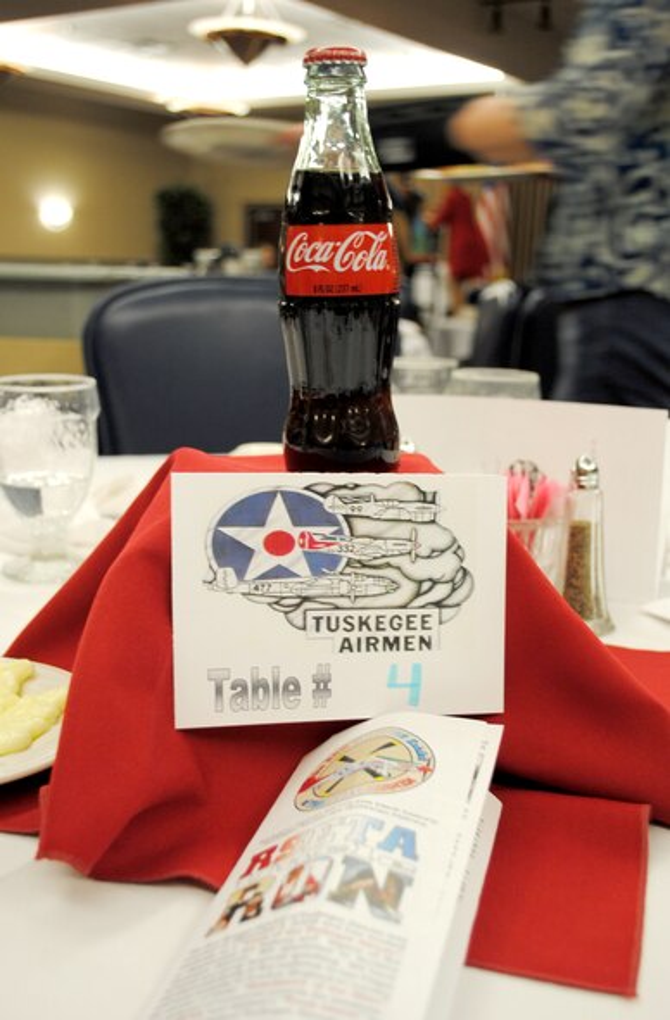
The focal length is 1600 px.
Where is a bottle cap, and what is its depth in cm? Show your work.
Pixel: (334, 56)
Edge pixels: (303, 57), (365, 56)
Size in pixels = sqrt((365 - 303)^2 + (57 - 56)^2) = 62 px
True size: about 2.9 cm
Distance from the camera = focal length * true size / size in pixels = 1600 * 2.9 / 62 = 74.8 cm
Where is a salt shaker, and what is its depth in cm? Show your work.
Pixel: (586, 547)
Edge pixels: (582, 456), (594, 632)
Size in pixels = sqrt((594 - 582)^2 + (632 - 456)^2) = 176 px
True size: about 10.1 cm
Distance from the camera = focal length * true size / size in pixels = 1600 * 10.1 / 176 = 91.8 cm
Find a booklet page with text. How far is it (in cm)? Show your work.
Pixel: (353, 882)
Edge pixels: (225, 1017), (498, 727)
Size in pixels = sqrt((498 - 225)^2 + (1017 - 727)^2) = 398 px
True size: about 14.9 cm
Distance from the camera = focal length * true size / size in pixels = 1600 * 14.9 / 398 = 59.9 cm
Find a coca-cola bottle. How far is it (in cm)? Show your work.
Pixel: (339, 282)
Edge pixels: (335, 50), (342, 468)
Size in pixels = sqrt((342 - 335)^2 + (468 - 50)^2) = 418 px
True size: about 20.8 cm
Distance from the camera = focal length * true size / size in pixels = 1600 * 20.8 / 418 = 79.6 cm
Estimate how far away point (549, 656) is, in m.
0.71
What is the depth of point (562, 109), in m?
1.36
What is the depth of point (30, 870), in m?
0.66
